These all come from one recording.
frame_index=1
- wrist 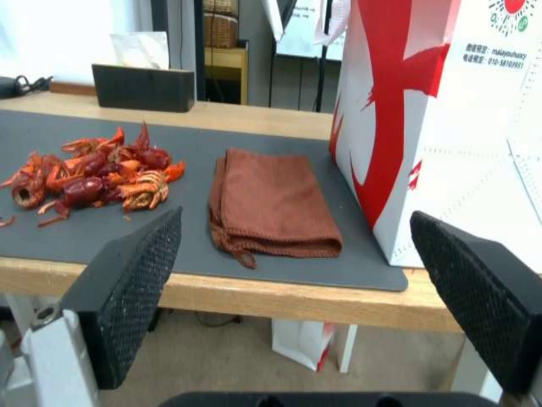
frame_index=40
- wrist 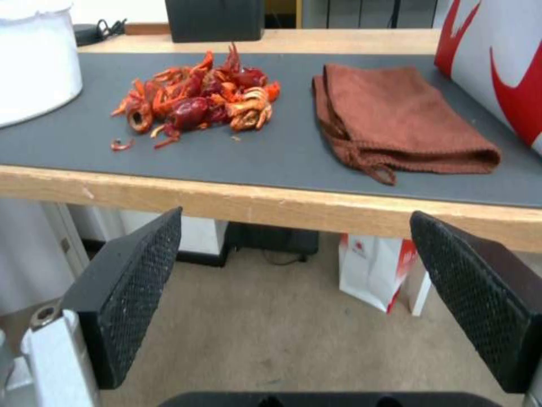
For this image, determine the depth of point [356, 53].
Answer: 55.7 centimetres
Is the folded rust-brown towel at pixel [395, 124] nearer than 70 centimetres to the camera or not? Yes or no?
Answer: Yes
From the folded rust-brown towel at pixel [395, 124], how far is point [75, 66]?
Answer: 44.7 centimetres
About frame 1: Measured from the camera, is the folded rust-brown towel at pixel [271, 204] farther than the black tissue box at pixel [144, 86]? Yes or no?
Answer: No
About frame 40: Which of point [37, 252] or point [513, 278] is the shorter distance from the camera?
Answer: Point [513, 278]
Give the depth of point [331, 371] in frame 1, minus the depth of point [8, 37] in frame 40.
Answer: 77.7 centimetres
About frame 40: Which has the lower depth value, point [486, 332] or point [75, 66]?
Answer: Point [486, 332]
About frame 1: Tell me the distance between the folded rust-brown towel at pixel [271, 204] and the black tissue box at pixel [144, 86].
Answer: 54.4 centimetres
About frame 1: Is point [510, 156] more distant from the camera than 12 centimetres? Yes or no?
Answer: Yes
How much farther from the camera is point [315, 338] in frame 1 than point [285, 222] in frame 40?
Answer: 81.3 centimetres
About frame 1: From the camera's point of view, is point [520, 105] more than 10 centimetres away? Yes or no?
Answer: Yes
